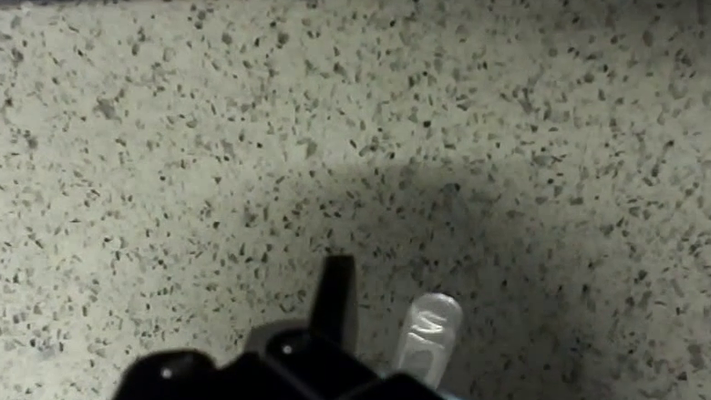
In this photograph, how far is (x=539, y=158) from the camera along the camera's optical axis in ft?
0.805

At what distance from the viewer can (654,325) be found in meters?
0.241

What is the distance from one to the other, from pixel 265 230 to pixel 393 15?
0.096m

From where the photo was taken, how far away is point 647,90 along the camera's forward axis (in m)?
0.237

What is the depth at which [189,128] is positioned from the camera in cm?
26.8

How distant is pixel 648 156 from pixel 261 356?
0.591 ft

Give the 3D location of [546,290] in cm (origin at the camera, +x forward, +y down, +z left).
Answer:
(24.7, 3.4, -7.3)

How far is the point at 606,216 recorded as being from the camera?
242 millimetres

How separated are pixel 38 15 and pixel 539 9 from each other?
194mm

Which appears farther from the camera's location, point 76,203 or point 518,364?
point 76,203

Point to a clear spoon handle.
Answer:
[427, 334]

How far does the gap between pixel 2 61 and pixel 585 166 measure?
9.10 inches

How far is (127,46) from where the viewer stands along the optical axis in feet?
0.888

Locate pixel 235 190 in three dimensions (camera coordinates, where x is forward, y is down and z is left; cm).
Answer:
(26.6, -0.3, 4.6)

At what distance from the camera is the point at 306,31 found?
0.258 m

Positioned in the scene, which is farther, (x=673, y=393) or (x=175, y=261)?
(x=175, y=261)

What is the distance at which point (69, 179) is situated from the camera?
278 millimetres
